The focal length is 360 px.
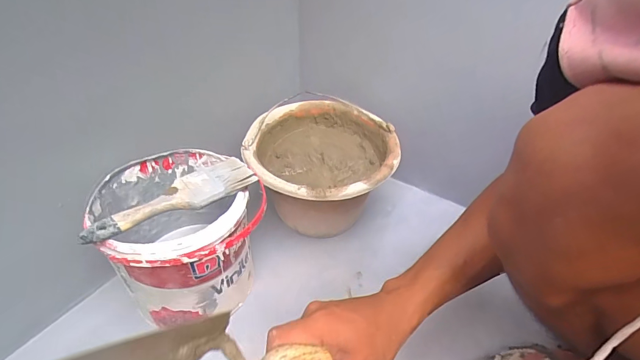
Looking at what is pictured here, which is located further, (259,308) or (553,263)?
(259,308)

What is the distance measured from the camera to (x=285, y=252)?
59.8 centimetres

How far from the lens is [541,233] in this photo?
0.593 feet

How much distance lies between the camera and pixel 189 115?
599mm

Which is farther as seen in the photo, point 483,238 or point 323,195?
point 323,195

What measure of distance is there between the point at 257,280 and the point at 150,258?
201 mm

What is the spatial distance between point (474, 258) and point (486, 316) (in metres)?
0.198

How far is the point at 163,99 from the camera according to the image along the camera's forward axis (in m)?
0.551

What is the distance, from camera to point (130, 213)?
0.399m

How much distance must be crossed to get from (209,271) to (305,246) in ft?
0.674

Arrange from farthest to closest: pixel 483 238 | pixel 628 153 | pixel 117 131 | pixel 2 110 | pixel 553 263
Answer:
pixel 117 131 → pixel 2 110 → pixel 483 238 → pixel 553 263 → pixel 628 153

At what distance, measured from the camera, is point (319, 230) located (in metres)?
0.629

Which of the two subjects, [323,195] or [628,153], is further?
[323,195]

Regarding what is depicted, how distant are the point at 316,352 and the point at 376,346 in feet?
0.179

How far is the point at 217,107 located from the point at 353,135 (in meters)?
0.248

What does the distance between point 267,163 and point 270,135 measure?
0.066 m

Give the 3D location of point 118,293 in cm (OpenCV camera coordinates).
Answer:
(-30.4, 17.1, 54.6)

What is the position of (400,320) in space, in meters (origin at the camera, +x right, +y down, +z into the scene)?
(0.076, 0.133, 0.341)

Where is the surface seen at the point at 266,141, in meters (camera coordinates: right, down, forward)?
(-0.096, -0.069, 0.646)

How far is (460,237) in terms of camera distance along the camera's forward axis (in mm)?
391

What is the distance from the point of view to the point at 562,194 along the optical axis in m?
0.173

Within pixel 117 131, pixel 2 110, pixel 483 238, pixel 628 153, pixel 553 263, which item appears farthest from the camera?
pixel 117 131

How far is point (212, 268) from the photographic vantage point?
1.461 ft
